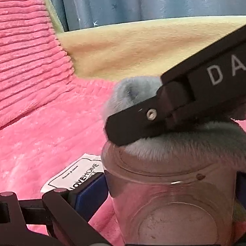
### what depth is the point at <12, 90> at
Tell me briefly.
Maybe 55.0 cm.

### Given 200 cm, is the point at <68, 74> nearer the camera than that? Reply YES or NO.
YES

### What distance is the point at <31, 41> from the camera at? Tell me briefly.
The point at <31, 41> sits about 63.5 cm away.

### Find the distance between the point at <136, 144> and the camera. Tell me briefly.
Its depth is about 9.6 cm.

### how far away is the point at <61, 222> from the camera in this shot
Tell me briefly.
About 7.7 cm.

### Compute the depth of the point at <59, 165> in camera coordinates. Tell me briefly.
34.0 cm from the camera.

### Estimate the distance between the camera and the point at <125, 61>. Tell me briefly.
It's roughly 69.0 cm from the lens.

